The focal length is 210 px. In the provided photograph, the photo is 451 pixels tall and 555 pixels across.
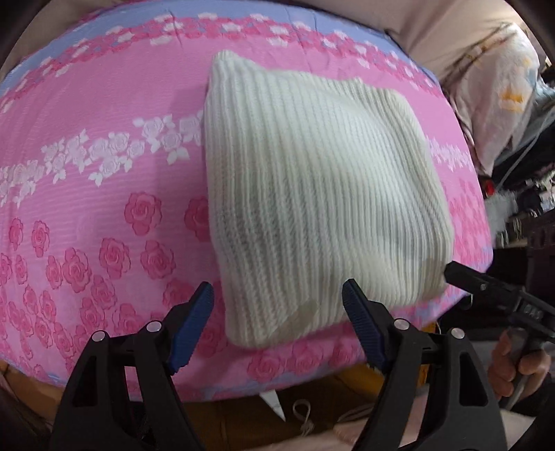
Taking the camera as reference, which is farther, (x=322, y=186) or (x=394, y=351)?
(x=322, y=186)

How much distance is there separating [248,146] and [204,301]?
0.316 ft

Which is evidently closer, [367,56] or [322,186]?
[322,186]

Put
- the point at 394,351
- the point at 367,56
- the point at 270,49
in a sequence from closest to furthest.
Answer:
the point at 394,351 → the point at 270,49 → the point at 367,56

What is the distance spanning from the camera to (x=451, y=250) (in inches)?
6.36

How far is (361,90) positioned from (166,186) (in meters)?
0.230

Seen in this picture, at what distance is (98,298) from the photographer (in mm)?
133

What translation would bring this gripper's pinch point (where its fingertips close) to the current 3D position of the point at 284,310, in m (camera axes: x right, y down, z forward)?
(0.005, 0.019, 0.000)

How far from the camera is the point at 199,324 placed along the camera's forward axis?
9.0 cm

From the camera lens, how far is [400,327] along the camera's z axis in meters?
0.068

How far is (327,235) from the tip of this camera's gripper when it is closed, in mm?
45

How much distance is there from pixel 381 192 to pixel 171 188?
18.0cm

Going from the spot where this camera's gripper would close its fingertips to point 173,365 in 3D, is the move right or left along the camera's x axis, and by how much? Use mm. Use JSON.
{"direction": "left", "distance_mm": 36}

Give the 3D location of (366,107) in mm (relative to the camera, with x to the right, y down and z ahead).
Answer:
(96, -127, 189)

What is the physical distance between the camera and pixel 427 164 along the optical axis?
0.173 meters

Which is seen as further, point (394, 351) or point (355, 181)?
point (355, 181)

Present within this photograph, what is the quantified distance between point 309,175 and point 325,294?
8.0 cm

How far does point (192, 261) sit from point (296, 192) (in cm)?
10.3

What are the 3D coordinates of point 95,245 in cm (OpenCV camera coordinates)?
(-16.3, 1.7, 14.1)

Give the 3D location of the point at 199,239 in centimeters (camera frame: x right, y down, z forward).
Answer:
(-6.6, 1.1, 17.3)

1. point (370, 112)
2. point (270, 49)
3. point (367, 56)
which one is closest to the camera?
point (370, 112)

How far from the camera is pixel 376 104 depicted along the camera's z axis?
0.620 feet

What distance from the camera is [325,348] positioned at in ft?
0.580

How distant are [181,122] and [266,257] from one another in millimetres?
167

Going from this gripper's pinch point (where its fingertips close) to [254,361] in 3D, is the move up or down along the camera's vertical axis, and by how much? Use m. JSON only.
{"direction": "down", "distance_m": 0.081}

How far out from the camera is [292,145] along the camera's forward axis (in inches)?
5.36

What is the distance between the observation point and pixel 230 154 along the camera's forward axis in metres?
0.131
